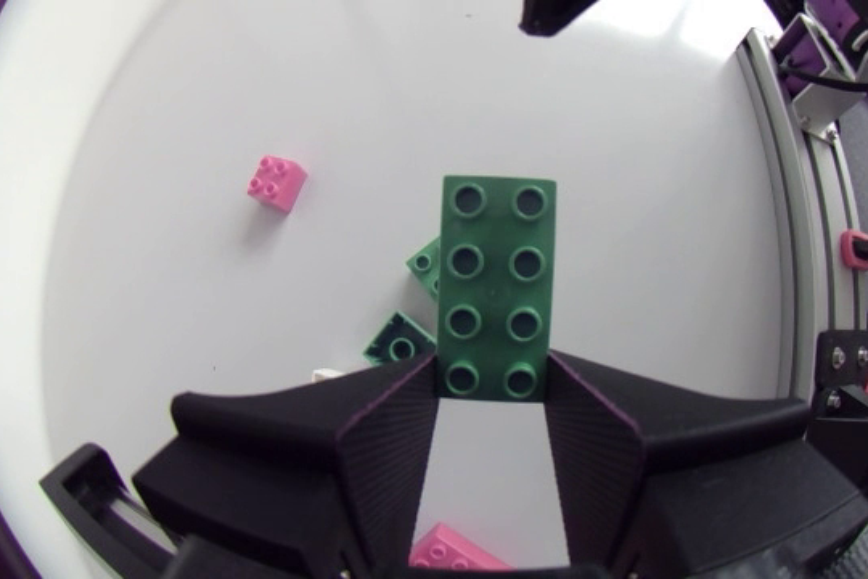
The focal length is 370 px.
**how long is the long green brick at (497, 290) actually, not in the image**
Around 2.3 in, longest side.

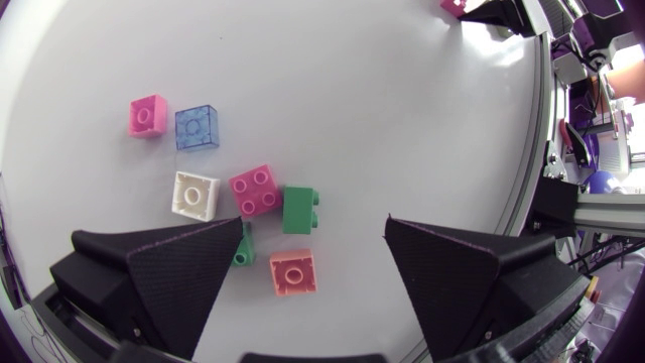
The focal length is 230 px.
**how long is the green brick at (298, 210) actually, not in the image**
Around 1.2 in, longest side.

